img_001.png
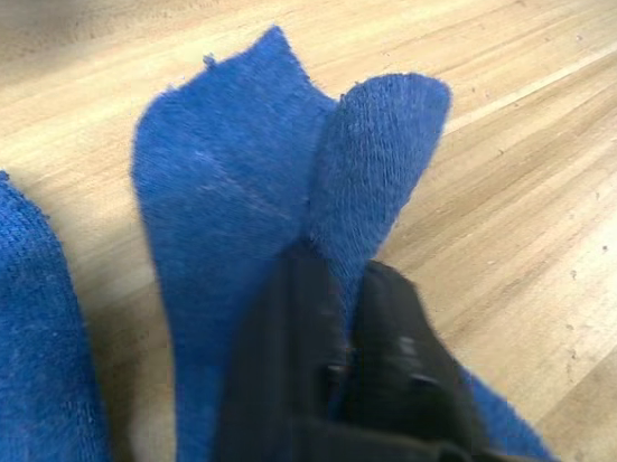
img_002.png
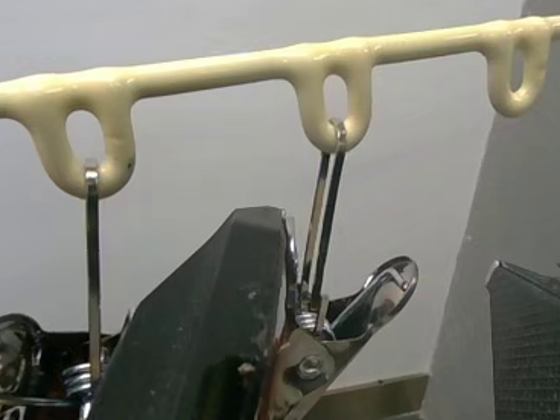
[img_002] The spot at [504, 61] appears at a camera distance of one hundred thirty-six millimetres.
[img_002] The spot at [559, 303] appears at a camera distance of seventy-nine millimetres.
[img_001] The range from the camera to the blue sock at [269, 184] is one hundred eighteen millimetres.
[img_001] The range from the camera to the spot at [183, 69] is one hundred thirty-seven millimetres.
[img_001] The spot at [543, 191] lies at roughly one hundred forty-two millimetres from the camera.
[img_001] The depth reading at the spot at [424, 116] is ninety-three millimetres.
